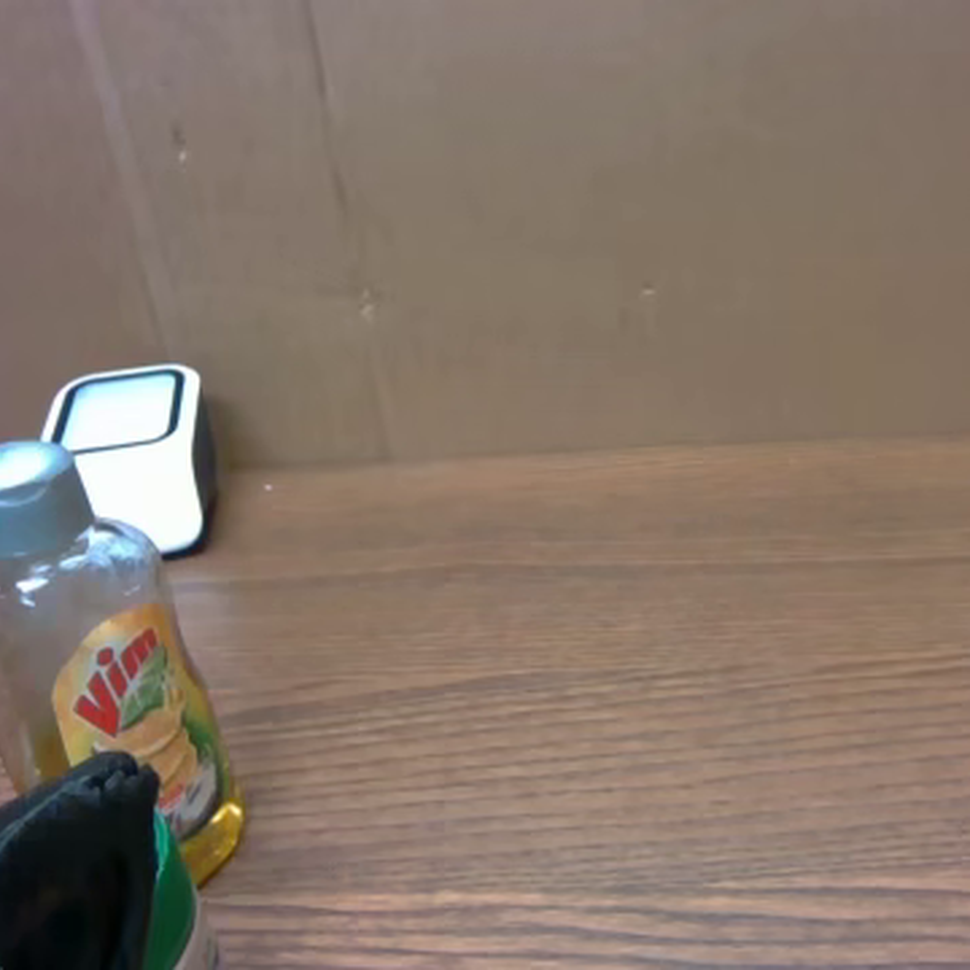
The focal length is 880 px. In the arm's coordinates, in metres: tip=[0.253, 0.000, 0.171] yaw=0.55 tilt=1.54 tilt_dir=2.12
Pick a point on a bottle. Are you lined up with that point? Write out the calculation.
Bottle: at (87, 677)
Going straight down, the gripper lands: below the image
Offset right in the image: about -0.165 m
Offset up in the image: about 0.138 m
Image right, in the arm's axes = (cos(yaw), sin(yaw)) = (cos(0.55), sin(0.55)) = (0.853, 0.523)
Image up, in the arm's axes = (-sin(yaw), cos(yaw)) = (-0.523, 0.853)
Move = offset right * image right + offset up * image up = -0.165 * (0.853, 0.523) + 0.138 * (-0.523, 0.853) = (-0.213, 0.031) m
Target = tip + move = (0.253, 0.000) + (-0.213, 0.031) = (0.040, 0.031) m
Length of the move = sqrt((-0.213)^2 + 0.031^2) = 0.215 m
Lined up (within 0.02 m)? 0.215 >= 0.02, so no
